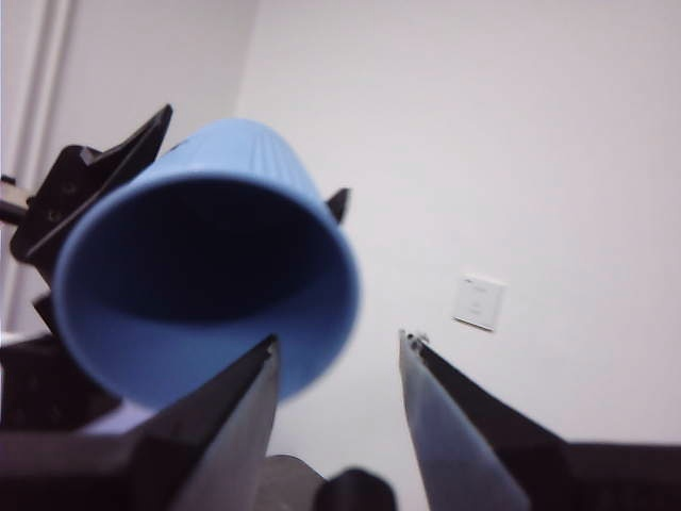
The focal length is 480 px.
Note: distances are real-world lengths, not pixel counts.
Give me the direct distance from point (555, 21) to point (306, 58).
approximately 64.2 cm
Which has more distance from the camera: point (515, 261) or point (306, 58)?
point (306, 58)
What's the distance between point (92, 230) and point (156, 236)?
approximately 4.8 cm
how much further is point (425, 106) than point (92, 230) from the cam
approximately 91.2 cm
